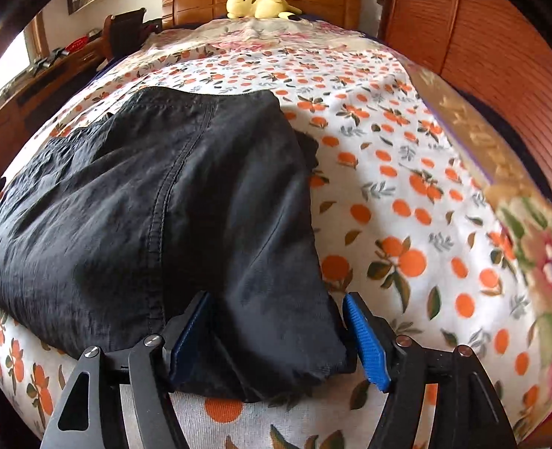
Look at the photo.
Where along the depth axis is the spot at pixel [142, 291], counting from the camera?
Its depth is about 4.3 in.

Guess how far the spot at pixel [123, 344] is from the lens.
It's about 3.6 in away.

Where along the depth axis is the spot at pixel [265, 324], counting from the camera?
Estimated at 4.1 in.

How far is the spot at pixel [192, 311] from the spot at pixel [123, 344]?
Looks like 2.2 in.

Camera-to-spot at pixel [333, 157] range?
The depth is 8.9 in.

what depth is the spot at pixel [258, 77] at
Roughly 15.3 in.

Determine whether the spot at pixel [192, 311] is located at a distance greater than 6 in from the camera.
No

